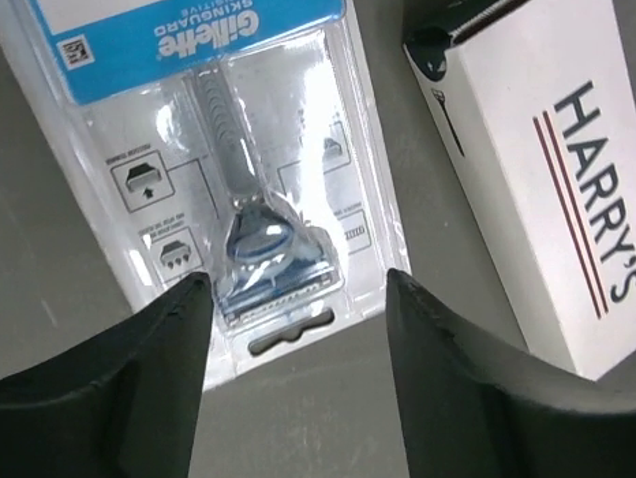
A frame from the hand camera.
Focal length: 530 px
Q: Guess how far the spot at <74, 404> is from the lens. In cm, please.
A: 6.0 cm
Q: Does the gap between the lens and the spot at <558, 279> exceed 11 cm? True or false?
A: True
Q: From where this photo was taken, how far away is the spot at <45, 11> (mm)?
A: 125 mm
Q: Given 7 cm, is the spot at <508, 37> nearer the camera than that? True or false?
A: False
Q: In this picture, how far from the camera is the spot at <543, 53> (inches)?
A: 6.6 in
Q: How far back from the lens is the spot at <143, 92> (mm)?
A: 155 mm
